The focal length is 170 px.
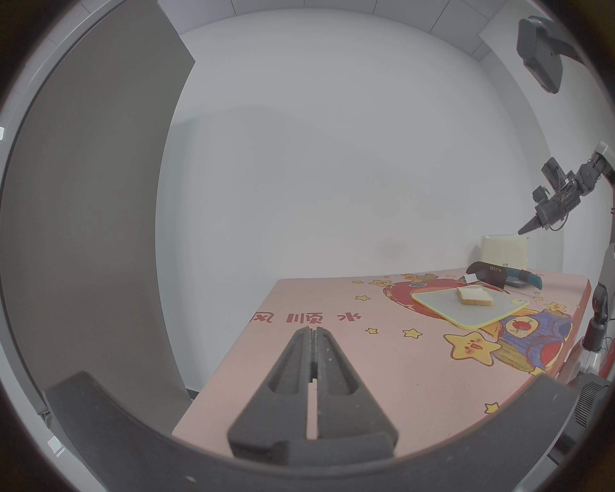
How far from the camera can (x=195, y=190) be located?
1.980ft

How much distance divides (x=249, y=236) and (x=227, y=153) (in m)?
0.368

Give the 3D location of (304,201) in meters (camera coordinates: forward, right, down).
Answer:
(0.615, -0.022, -0.168)

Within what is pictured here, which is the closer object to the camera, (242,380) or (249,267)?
(242,380)

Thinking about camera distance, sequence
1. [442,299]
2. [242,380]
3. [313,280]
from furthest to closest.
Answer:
[313,280] → [442,299] → [242,380]

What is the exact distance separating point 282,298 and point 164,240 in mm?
643

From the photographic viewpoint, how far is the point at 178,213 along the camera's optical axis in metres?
0.604

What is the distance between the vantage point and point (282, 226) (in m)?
0.616

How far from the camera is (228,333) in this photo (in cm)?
62.4

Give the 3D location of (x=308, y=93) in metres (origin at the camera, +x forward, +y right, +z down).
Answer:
(0.599, -0.008, -0.705)

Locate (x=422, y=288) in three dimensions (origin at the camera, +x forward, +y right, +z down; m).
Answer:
(0.427, 0.330, 0.121)

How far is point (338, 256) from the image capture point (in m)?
0.624

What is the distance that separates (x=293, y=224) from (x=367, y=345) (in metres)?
0.490

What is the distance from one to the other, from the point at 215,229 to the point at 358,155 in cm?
64.6

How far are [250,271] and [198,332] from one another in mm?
408

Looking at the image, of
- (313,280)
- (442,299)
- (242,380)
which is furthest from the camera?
(313,280)

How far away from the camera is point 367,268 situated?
0.628 meters

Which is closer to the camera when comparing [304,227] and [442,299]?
[442,299]

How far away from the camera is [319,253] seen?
2.041 feet

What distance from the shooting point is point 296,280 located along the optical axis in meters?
0.592

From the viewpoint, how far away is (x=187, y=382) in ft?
2.063

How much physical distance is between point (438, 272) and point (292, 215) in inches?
25.64

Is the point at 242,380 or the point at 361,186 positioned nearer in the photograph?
the point at 242,380
